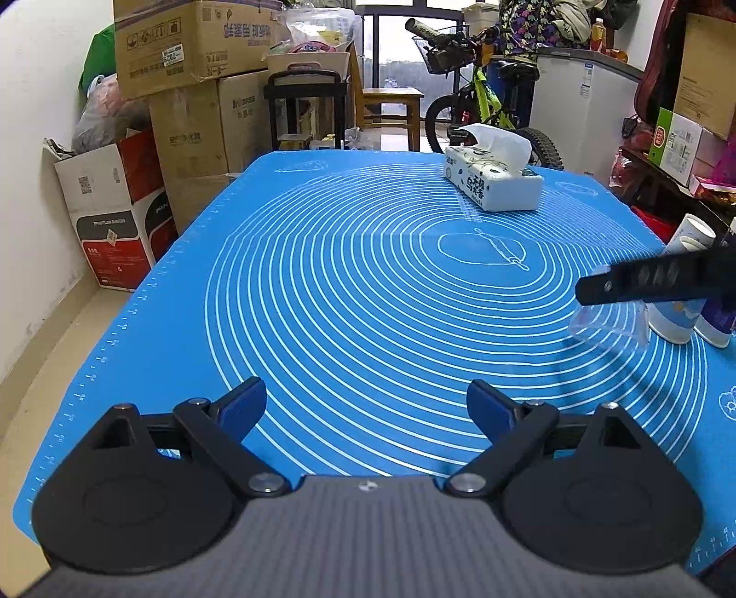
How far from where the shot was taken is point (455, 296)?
278 millimetres

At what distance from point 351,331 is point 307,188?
0.280 m

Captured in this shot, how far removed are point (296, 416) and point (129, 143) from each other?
91.5cm

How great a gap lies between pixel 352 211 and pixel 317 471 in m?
0.302

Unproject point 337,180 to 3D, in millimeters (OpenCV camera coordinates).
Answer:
(-46, -176, 474)

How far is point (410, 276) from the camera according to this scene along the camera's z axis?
0.297m

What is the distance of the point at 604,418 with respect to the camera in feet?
0.249

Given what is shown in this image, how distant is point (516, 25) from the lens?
1340mm

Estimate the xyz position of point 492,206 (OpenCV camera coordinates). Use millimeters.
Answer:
(152, -118, 394)

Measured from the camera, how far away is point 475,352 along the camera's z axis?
23.0 cm

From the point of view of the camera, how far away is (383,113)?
263.1 centimetres

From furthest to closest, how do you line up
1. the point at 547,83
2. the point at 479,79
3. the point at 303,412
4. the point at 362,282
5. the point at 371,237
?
the point at 547,83 > the point at 479,79 > the point at 371,237 > the point at 362,282 > the point at 303,412

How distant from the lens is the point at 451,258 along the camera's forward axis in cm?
32.0

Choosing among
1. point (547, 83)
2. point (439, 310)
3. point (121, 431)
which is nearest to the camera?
point (121, 431)

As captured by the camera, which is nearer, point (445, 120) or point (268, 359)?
point (268, 359)

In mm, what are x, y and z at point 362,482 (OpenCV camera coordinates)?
(-1, 35, 60)

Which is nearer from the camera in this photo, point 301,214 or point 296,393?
point 296,393

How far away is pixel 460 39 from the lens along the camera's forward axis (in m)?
1.024

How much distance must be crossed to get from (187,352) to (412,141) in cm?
185.4

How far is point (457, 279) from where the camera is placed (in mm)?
294

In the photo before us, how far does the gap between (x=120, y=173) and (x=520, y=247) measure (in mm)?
947

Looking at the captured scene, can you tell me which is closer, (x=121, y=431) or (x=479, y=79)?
(x=121, y=431)

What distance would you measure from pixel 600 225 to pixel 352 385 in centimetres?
41.8
